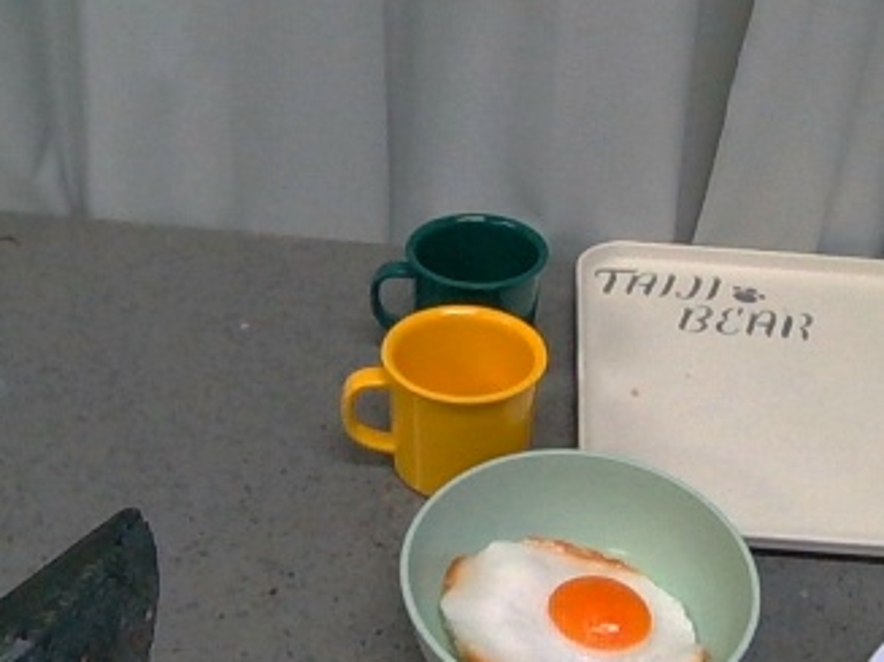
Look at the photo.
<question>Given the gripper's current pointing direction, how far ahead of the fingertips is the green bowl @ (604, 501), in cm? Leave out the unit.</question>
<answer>29.2</answer>
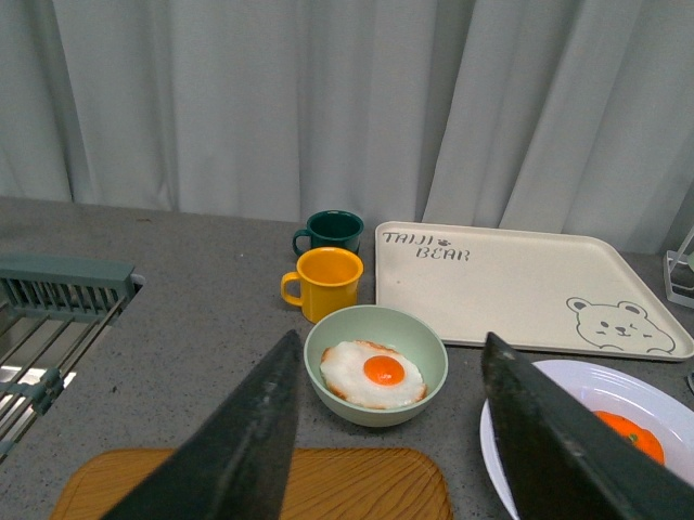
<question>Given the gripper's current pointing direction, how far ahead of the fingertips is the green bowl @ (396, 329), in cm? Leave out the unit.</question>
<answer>28.7</answer>
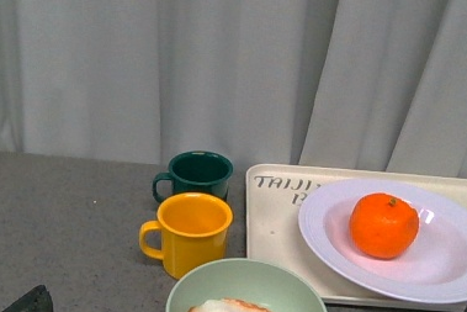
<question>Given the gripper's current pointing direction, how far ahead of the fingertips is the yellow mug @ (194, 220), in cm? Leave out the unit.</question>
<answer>38.7</answer>
